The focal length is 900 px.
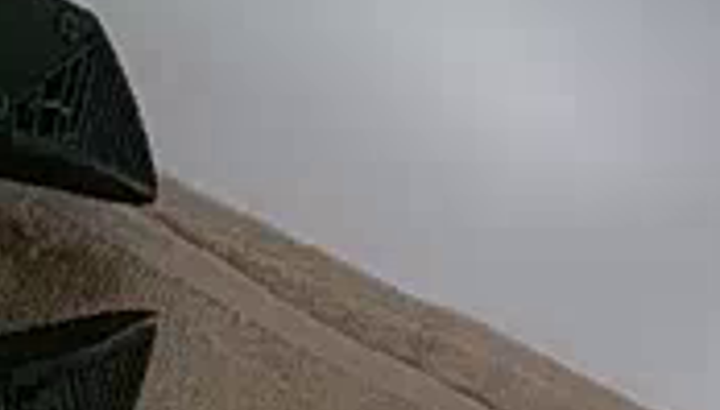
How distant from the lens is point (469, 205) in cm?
28.9

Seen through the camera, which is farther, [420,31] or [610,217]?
[610,217]

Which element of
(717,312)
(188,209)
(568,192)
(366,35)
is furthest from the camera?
(717,312)

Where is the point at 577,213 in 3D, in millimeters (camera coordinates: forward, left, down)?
(319, -79, 3)

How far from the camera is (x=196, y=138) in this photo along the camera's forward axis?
237 millimetres

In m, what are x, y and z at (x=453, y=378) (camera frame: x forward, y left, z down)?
(0.268, -0.029, 0.053)

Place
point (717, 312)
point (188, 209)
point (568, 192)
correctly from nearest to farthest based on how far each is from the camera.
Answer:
point (188, 209)
point (568, 192)
point (717, 312)

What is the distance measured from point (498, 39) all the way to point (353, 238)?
0.297 feet

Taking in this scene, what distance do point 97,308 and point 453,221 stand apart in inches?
4.52

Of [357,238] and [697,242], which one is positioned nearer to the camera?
[357,238]

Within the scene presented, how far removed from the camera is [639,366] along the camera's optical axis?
333mm

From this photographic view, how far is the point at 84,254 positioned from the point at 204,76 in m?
0.056

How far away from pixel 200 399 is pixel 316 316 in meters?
0.038

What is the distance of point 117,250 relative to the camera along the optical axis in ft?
0.722

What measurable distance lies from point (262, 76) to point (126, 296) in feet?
0.230

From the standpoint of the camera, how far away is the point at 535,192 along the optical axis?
1.009 feet

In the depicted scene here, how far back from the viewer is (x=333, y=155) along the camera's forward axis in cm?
26.0

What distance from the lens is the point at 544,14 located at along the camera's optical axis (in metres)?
0.315

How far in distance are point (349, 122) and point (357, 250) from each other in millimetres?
37

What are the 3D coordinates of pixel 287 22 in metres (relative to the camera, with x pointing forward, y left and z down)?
(0.255, 0.019, -0.050)

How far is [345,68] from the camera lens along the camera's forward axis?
265 mm

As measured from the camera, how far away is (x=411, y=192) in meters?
0.276

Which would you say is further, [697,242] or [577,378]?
[697,242]
